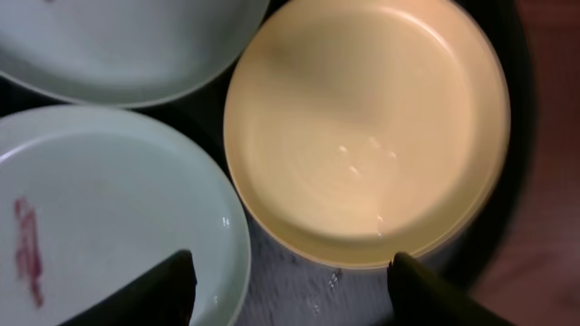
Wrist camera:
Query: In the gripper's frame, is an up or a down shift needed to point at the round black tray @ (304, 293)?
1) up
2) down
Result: 2)
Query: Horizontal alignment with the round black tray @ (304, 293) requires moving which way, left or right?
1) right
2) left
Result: 1)
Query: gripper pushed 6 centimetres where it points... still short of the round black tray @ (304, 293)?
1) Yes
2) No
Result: 1)
